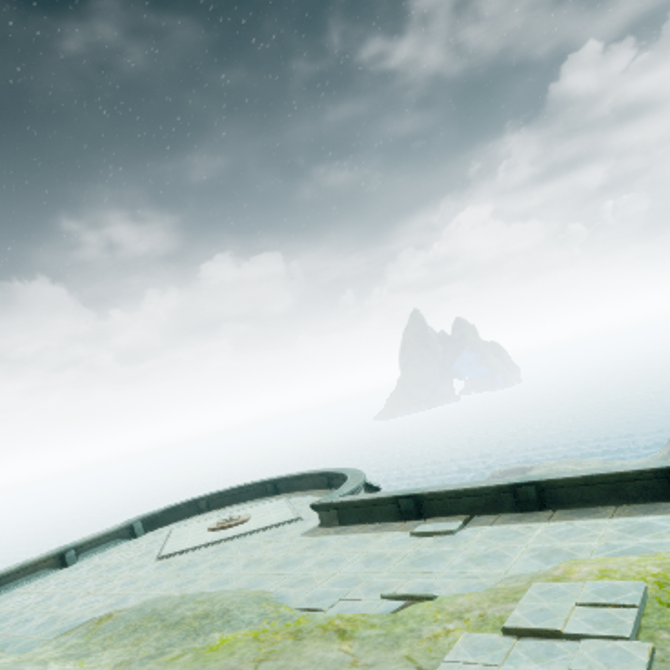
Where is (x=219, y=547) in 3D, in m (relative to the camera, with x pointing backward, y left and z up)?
(-20.25, 4.29, -8.01)

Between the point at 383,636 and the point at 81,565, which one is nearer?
the point at 383,636

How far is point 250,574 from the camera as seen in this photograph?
52.1 feet

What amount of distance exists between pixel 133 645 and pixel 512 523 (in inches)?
388

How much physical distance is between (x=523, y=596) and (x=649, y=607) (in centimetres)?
165

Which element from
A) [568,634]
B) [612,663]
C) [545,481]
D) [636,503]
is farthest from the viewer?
[545,481]

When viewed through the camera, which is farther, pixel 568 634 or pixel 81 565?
pixel 81 565

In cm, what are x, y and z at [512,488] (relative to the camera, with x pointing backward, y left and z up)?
(-1600, -487, -444)

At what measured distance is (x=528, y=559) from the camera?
12245 millimetres

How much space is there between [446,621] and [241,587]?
25.7ft

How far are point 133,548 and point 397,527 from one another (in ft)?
42.6

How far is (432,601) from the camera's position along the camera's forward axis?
32.3 feet

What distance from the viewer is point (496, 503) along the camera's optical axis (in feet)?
53.7

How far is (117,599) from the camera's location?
16353 millimetres

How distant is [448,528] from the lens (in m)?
15.5

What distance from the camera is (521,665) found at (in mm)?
6870

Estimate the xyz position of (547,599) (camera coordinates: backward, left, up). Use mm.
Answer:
(-8343, -3132, -4011)

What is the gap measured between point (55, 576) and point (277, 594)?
13.9 metres

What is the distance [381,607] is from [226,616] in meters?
3.26

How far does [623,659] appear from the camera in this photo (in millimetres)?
6493

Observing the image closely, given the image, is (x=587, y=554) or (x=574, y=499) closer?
(x=587, y=554)

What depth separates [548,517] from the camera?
14.9m

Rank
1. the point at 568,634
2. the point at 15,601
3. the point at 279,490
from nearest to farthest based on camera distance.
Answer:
1. the point at 568,634
2. the point at 15,601
3. the point at 279,490
